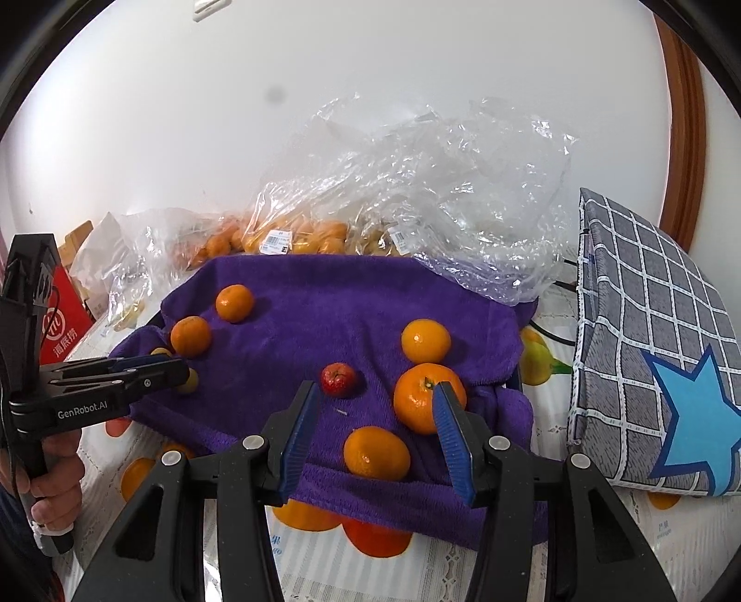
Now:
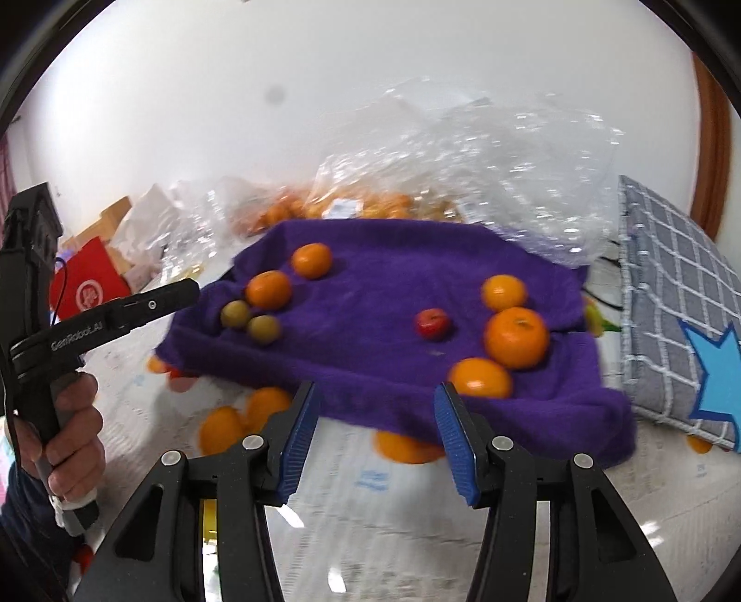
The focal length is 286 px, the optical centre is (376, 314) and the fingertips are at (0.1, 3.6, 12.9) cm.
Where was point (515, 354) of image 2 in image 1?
[422, 422]
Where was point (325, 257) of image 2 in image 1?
[246, 300]
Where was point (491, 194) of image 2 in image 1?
[429, 220]
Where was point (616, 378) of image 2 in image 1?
[560, 434]
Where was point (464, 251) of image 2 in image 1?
[394, 287]
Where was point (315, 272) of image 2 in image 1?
[236, 316]
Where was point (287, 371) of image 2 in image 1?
[197, 428]
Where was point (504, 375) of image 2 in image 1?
[404, 448]
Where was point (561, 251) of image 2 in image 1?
[500, 284]
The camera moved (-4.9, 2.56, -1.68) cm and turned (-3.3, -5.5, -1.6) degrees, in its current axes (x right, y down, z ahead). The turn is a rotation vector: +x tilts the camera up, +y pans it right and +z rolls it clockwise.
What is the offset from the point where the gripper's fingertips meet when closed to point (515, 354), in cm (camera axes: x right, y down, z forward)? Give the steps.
Match in image 1: (422, 422)
Lens distortion: too large to triangulate
Estimated depth ≈ 16.2 cm
Right of the camera ≈ 8.6 cm
Down from the camera ≈ 2.5 cm
From the fingertips = (right, down, depth) - fingertips = (8.6, 2.5, 16.2) - (0.1, 3.6, 12.9) = (8.5, -1.1, 3.3) cm
Between the fingers? no
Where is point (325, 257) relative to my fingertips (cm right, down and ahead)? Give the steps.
Match in image 1: (246, 300)
Lens distortion: too large to triangulate
Estimated depth ≈ 28.3 cm
Right of the camera ≈ -5.2 cm
Down from the camera ≈ -5.8 cm
From the fingertips = (right, down, depth) - fingertips = (-5.2, -5.8, 28.3) - (0.1, 3.6, 12.9) = (-5.3, -9.4, 15.4) cm
Between the fingers? no
